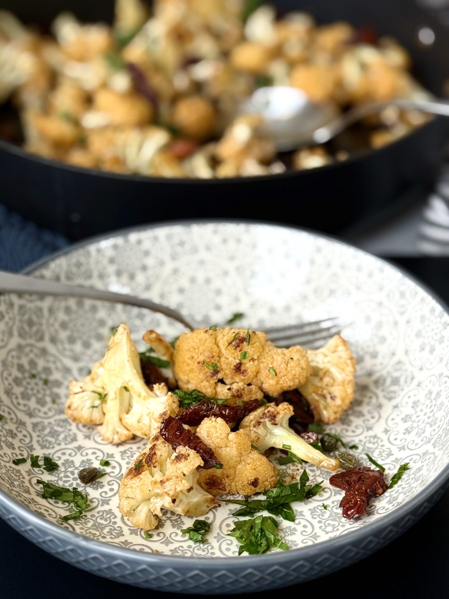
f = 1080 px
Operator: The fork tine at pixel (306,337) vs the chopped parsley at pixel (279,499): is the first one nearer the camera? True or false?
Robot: False
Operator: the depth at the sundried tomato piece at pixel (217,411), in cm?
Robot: About 43.0 cm
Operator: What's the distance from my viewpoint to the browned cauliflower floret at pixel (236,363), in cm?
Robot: About 45.0 cm
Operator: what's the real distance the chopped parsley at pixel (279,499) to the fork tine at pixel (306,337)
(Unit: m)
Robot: About 0.105 m
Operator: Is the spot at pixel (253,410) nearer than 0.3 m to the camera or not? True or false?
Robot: False
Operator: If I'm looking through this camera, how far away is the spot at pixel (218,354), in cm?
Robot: About 45.2 cm
